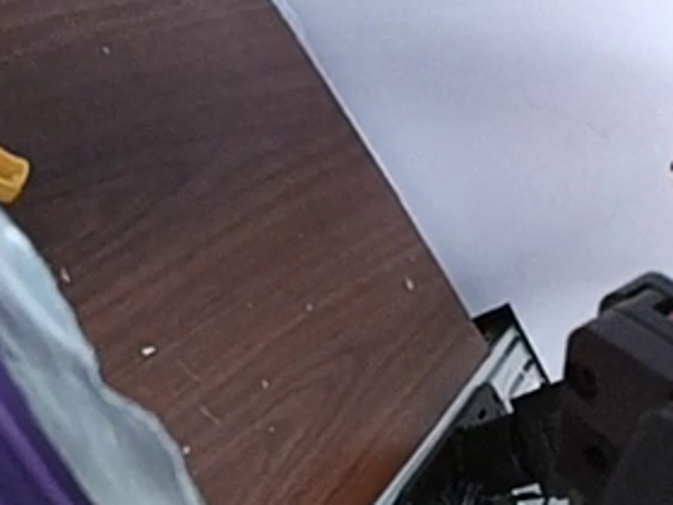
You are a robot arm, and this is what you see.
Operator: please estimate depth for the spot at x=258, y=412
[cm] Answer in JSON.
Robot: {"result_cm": 52.6}
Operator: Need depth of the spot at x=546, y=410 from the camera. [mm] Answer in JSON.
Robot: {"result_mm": 579}
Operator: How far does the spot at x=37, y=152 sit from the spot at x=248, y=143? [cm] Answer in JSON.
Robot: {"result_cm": 20.0}
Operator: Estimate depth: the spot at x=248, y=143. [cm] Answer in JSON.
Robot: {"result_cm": 64.5}
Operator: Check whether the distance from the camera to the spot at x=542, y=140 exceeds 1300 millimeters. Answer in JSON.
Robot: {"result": false}
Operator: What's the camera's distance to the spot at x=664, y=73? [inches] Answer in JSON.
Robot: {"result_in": 27.1}
